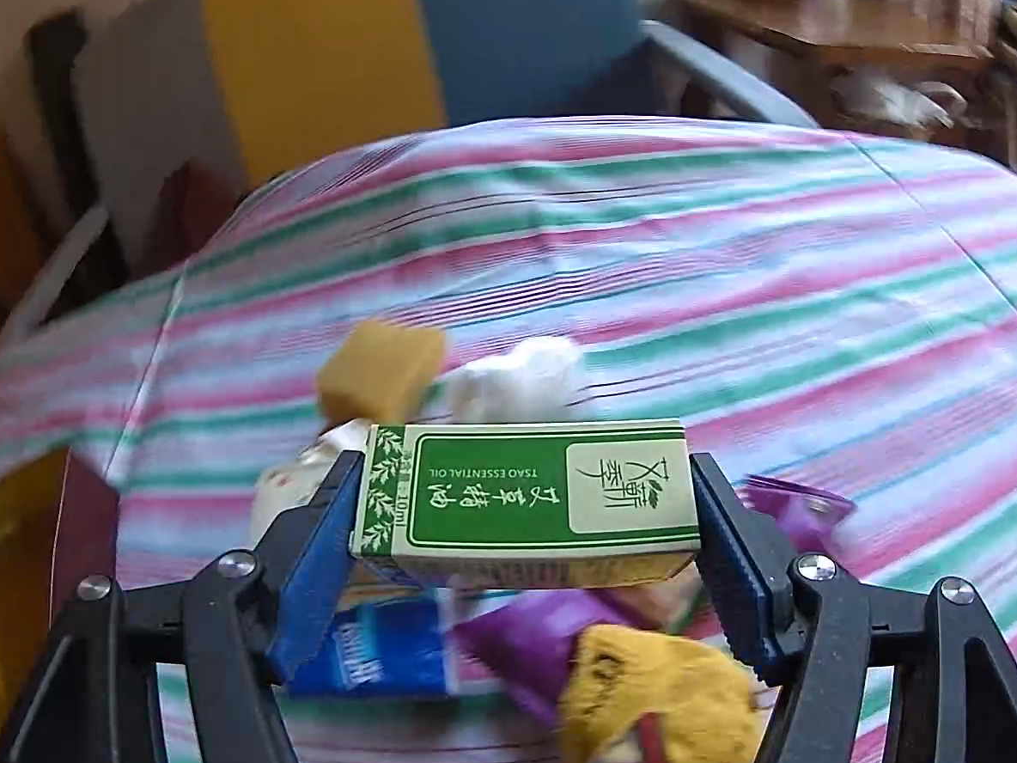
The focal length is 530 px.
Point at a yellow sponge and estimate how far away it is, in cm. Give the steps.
Pixel: (379, 375)
Edge pixels: (315, 378), (442, 365)
Size in the image = sqrt((442 - 315)^2 + (378 - 365)^2) = 128 px
Real size: about 7.4 cm
Distance from the camera = focal length * real size / size in the image = 530 * 7.4 / 128 = 30.6 cm
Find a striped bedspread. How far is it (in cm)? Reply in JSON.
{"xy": [787, 302], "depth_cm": 31.2}
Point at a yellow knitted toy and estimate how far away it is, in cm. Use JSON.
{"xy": [658, 705], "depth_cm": 13.2}
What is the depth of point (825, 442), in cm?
23.8
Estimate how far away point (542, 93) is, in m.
0.837
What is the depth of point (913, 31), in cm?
71.8
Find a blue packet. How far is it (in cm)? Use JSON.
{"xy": [379, 650], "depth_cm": 17.5}
